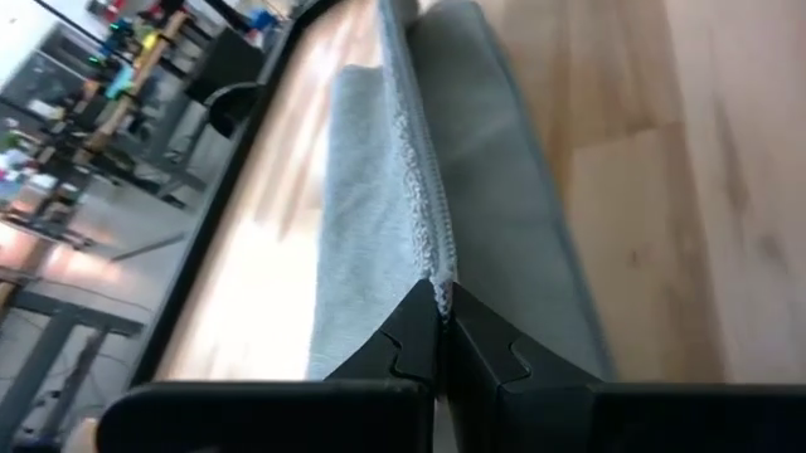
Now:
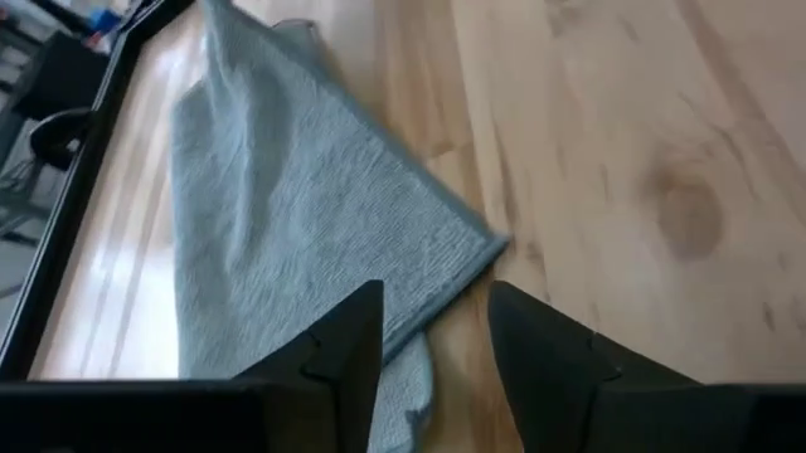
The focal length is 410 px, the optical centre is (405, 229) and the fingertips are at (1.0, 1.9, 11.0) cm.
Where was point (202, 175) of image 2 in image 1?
[358, 143]
